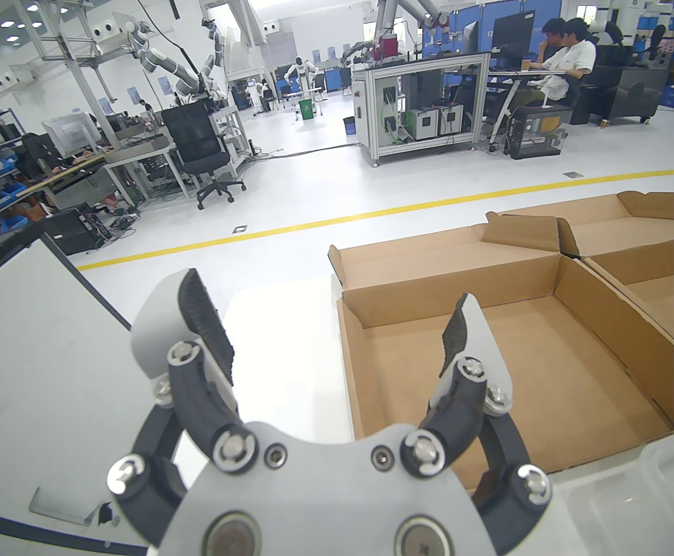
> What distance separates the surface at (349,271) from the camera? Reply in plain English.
The surface at (349,271) sits 0.47 metres from the camera.
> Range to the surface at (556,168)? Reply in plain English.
The distance from the camera to the surface at (556,168) is 2.21 metres.
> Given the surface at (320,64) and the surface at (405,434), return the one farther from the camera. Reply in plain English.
Checking the surface at (320,64) against the surface at (405,434), the farther from the camera turns out to be the surface at (320,64).
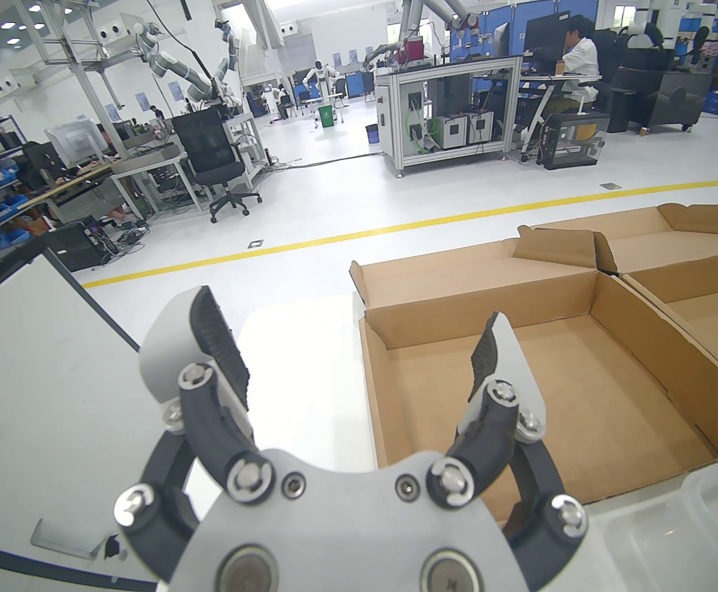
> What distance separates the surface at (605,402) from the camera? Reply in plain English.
The surface at (605,402) sits 0.27 metres from the camera.
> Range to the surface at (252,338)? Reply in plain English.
The distance from the camera to the surface at (252,338) is 0.44 metres.
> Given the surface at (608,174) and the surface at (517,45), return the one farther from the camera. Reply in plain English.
Checking the surface at (608,174) against the surface at (517,45), the farther from the camera turns out to be the surface at (517,45).
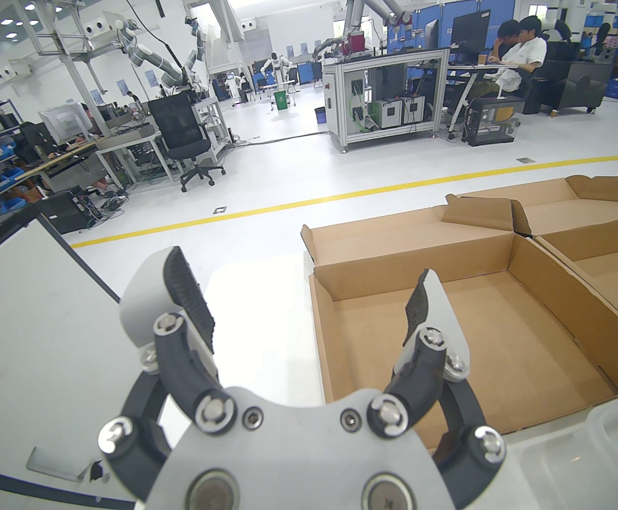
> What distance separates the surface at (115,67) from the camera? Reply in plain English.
The surface at (115,67) sits 3.83 metres from the camera.
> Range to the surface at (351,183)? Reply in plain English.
The distance from the camera to the surface at (351,183) is 2.31 metres.
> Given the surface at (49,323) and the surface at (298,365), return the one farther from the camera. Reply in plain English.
Checking the surface at (49,323) against the surface at (298,365), the farther from the camera turns out to be the surface at (49,323).
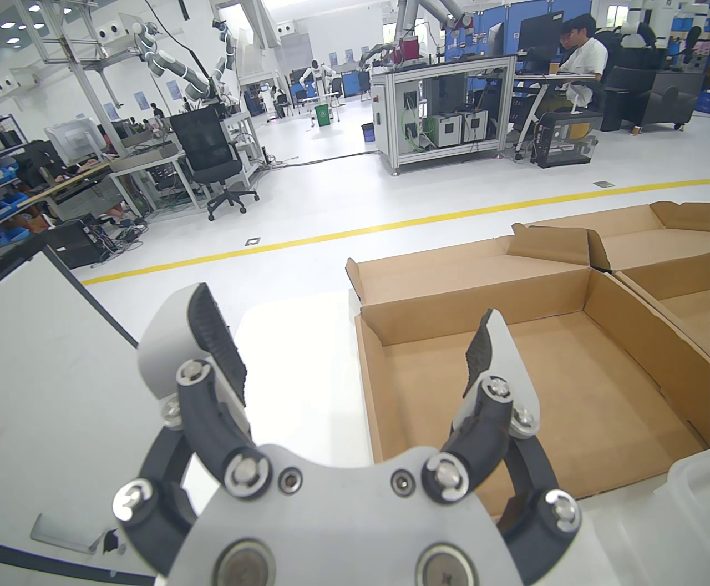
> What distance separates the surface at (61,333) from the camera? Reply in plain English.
The surface at (61,333) sits 0.39 metres from the camera.
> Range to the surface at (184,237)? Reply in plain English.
The distance from the camera to the surface at (184,237) is 2.71 metres.
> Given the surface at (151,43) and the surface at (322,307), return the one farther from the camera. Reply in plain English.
Checking the surface at (151,43) against the surface at (322,307), the farther from the camera turns out to be the surface at (151,43).
